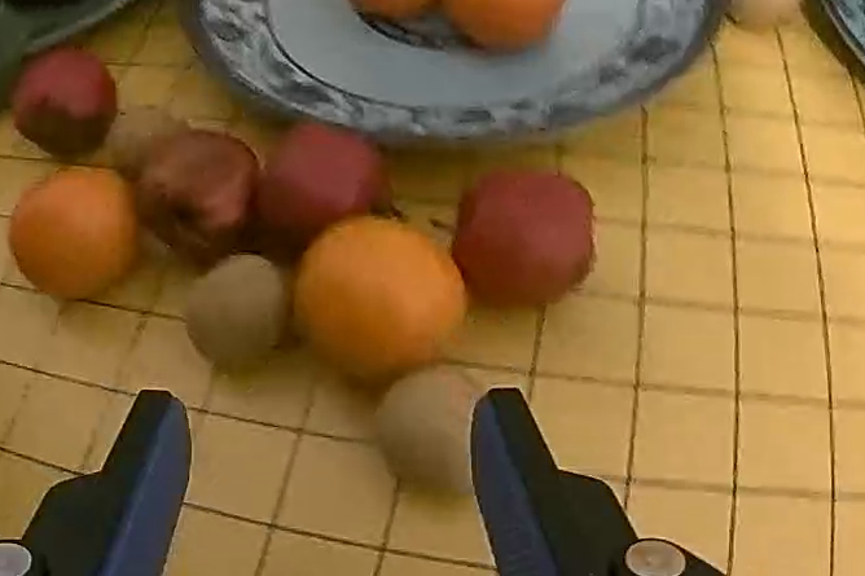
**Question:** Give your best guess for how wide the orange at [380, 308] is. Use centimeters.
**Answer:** 3.4 cm

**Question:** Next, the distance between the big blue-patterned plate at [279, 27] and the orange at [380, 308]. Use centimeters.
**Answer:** 12.4 cm

